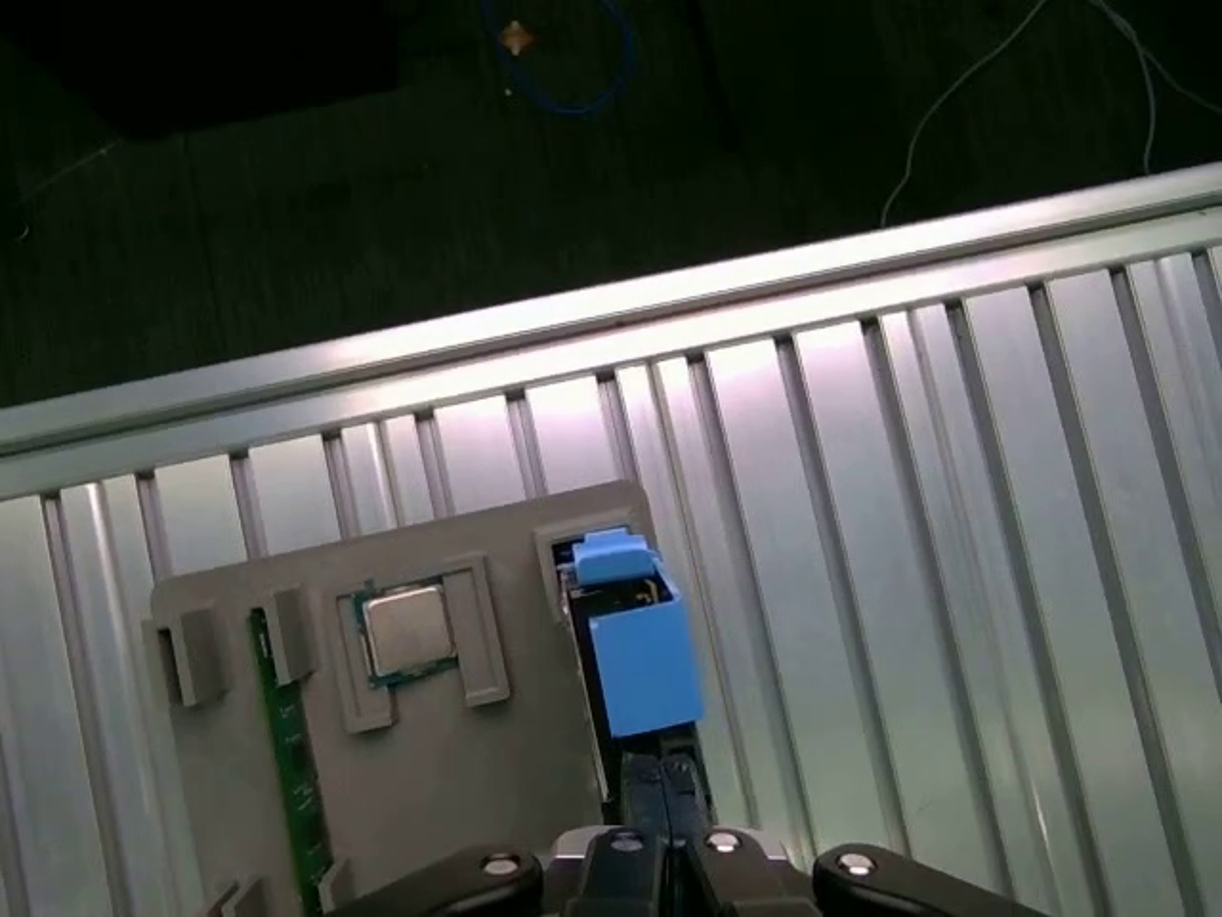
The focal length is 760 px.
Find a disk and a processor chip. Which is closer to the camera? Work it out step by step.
Disk: at (640, 660), depth ≈ 16.1 cm
Processor chip: at (405, 633), depth ≈ 29.4 cm
Comparison: 16.1 < 29.4
Closer to the camera: disk
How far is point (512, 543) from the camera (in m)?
0.308
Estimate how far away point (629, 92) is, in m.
1.149
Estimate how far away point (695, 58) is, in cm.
116.0
